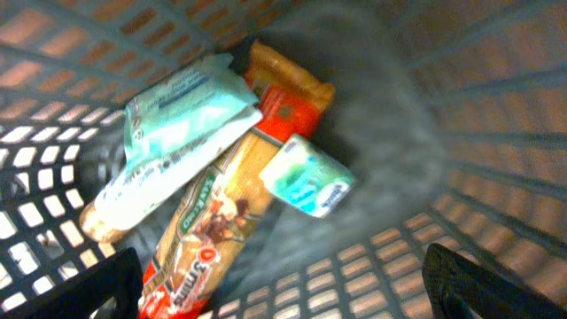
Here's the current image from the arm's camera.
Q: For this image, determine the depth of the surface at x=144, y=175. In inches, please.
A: 10.8 inches
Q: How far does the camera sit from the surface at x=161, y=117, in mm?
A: 244 millimetres
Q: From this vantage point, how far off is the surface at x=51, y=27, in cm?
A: 14.7 centimetres
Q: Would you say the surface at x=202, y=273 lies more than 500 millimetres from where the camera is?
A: nope
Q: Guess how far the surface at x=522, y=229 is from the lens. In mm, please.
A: 183 millimetres
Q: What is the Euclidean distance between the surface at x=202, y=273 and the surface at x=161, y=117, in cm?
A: 15.7 centimetres
